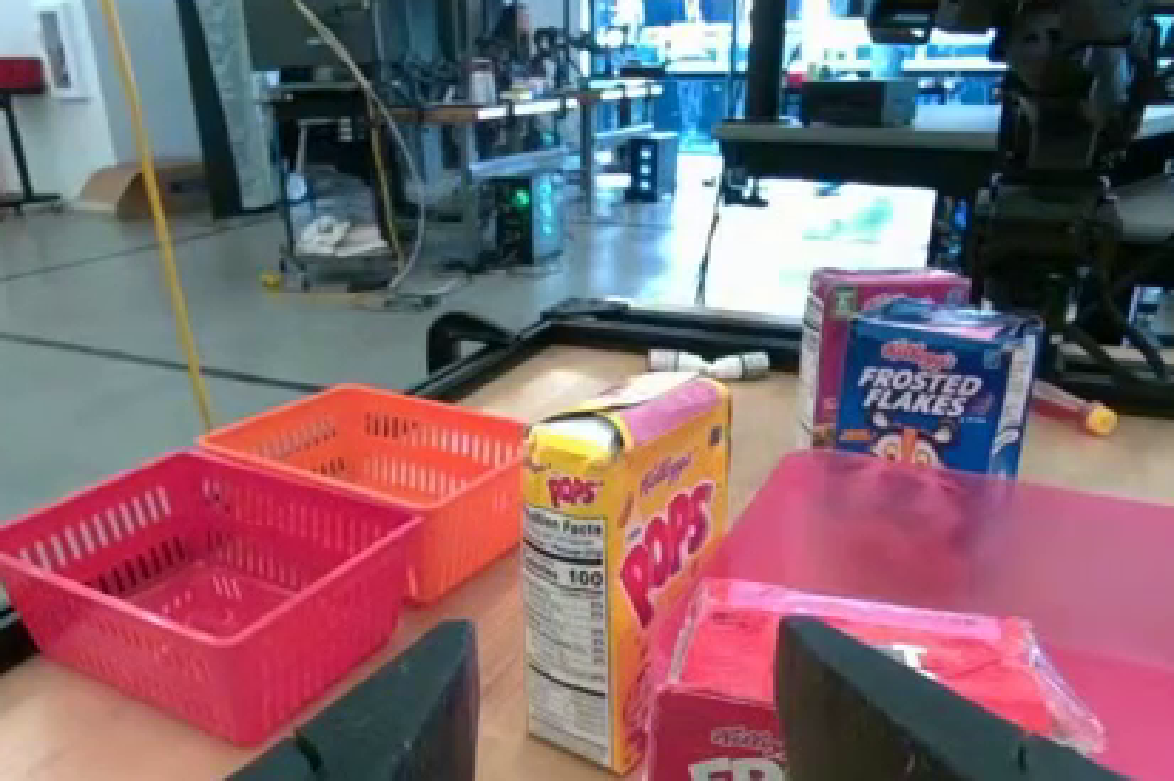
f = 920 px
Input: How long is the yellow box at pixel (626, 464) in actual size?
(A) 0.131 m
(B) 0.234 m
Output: (A) 0.131 m
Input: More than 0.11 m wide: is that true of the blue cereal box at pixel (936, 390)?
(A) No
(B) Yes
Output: (A) No
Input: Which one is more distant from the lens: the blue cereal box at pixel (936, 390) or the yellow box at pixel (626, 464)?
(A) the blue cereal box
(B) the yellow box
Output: (A) the blue cereal box
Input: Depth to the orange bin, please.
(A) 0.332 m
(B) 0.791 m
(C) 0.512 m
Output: (C) 0.512 m
